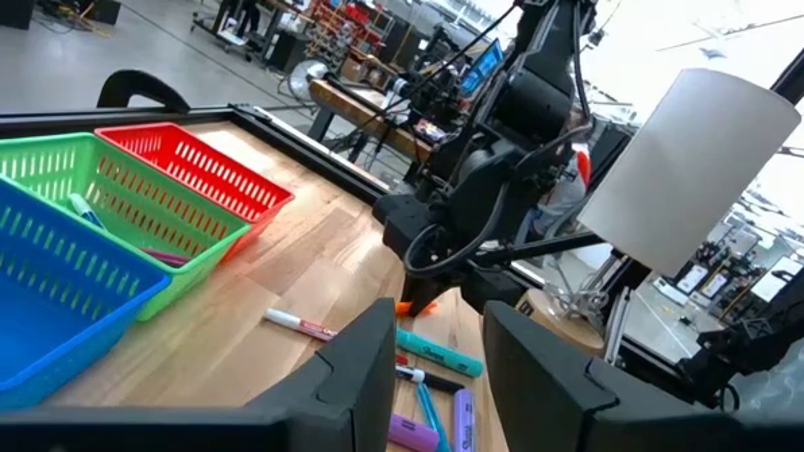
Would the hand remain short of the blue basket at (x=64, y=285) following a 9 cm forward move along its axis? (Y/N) Y.
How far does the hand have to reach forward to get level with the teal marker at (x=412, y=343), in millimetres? 283 mm.
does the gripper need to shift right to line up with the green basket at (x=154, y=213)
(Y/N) N.
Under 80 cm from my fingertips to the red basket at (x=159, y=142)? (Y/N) Y.
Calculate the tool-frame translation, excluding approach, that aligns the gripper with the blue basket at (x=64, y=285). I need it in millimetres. Left 224 mm / down 59 mm.
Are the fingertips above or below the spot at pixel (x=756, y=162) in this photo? Below.
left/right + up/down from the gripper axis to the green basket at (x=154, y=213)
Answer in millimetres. Left 225 mm / down 44 mm.
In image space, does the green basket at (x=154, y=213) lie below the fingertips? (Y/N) N.
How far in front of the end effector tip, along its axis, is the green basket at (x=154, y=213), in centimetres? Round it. 26 cm.
